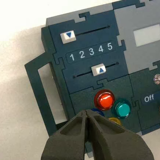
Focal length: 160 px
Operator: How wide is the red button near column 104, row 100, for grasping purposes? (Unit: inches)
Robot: 1.2
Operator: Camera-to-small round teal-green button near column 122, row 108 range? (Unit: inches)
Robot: 9.6
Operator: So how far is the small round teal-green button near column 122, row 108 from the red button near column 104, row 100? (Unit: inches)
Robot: 1.3
